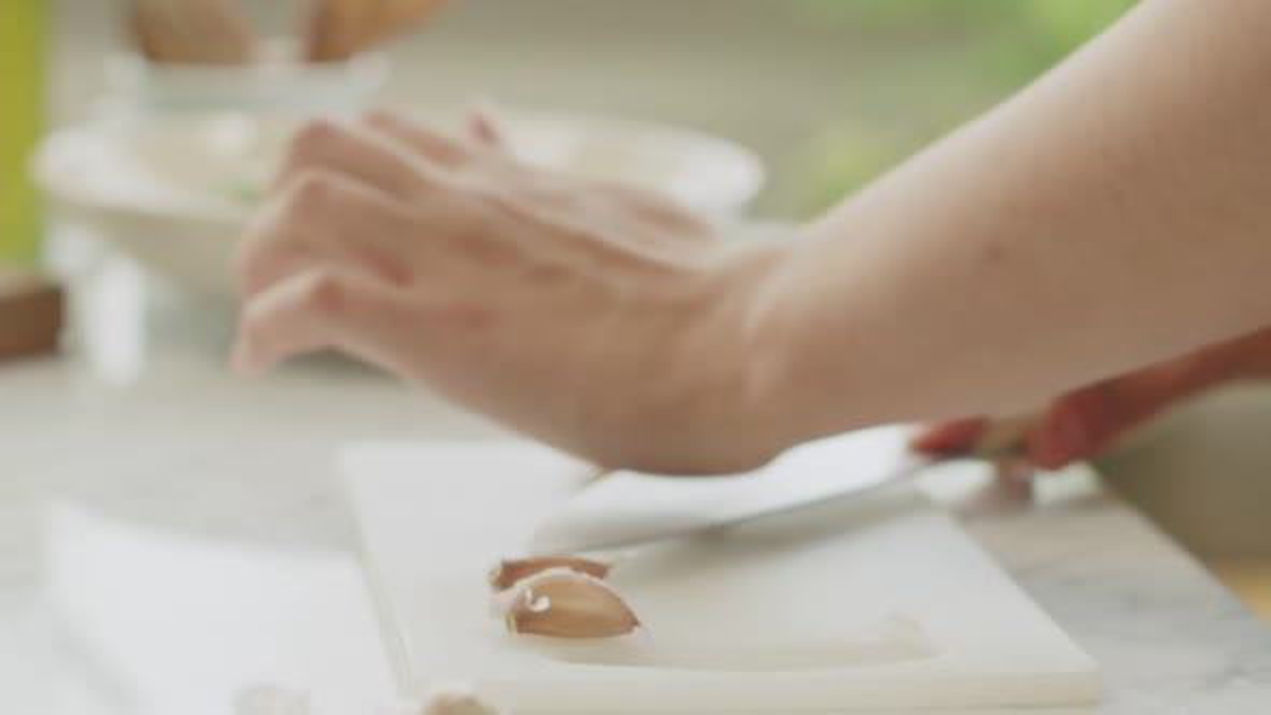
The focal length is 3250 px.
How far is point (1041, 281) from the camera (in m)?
0.816
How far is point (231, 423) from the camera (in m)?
1.035
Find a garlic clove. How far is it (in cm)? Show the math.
Position in the image: (569, 608)
Edge pixels: (509, 604), (634, 612)
Apparent size = √((634 − 509)² + (612 − 604)²) = 125 px
Real size ≈ 3.0 cm
Depth = focal length × real size ÷ apparent size = 3250 × 3.0 ÷ 125 = 78.0 cm
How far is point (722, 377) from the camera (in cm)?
87.4
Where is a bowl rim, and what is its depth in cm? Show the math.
Position in the image: (235, 216)
Edge pixels: (29, 171), (752, 151)
Apparent size = √((752 − 29)² + (171 − 151)²) = 723 px
Real size ≈ 26.1 cm
Depth = focal length × real size ÷ apparent size = 3250 × 26.1 ÷ 723 = 117.3 cm
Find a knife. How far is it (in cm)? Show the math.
Position in the image: (742, 492)
Edge pixels: (535, 535), (1022, 431)
Apparent size = √((1022 − 535)² + (535 − 431)²) = 498 px
Real size ≈ 13.8 cm
Depth = focal length × real size ÷ apparent size = 3250 × 13.8 ÷ 498 = 90.1 cm
